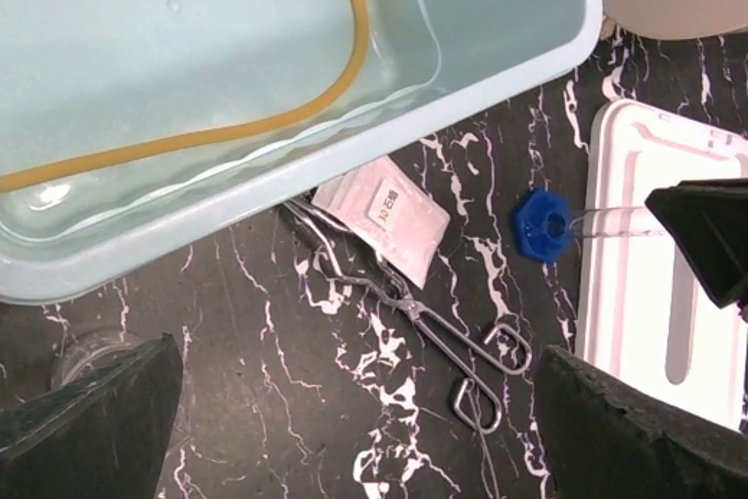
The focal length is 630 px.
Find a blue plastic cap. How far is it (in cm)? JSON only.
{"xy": [541, 217], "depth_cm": 46.3}
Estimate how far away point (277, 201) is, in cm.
21.5
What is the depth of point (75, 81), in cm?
31.0
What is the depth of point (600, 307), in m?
0.49
